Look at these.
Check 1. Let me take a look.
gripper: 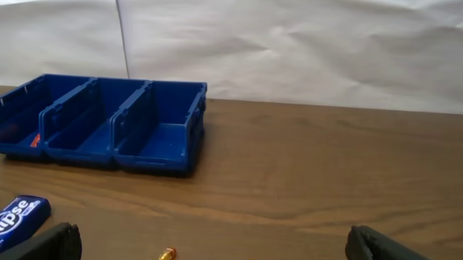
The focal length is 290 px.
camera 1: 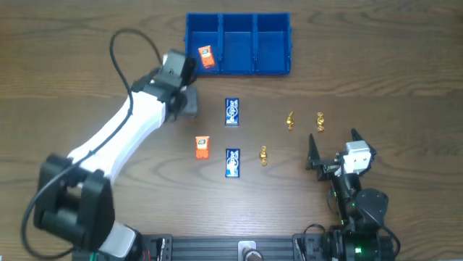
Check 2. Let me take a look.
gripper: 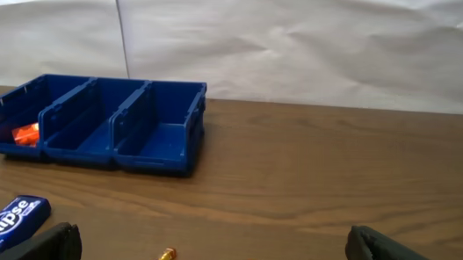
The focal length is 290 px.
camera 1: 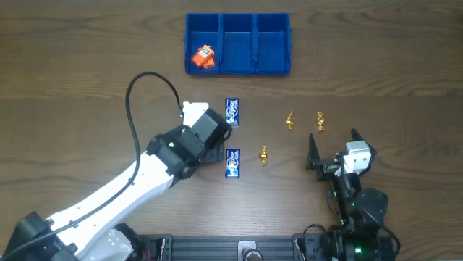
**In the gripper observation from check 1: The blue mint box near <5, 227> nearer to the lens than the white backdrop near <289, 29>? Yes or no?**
yes

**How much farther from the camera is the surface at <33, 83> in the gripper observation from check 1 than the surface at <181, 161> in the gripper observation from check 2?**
3.8 inches

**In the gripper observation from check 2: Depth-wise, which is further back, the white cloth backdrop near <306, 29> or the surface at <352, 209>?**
the white cloth backdrop near <306, 29>

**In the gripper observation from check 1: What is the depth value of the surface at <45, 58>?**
around 24.0 inches

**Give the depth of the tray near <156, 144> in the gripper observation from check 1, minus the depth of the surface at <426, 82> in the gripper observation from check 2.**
-4.5 inches

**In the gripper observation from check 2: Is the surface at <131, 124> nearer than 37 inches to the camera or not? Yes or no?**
yes

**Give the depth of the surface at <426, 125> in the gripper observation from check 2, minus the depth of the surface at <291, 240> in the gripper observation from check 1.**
9.5 inches

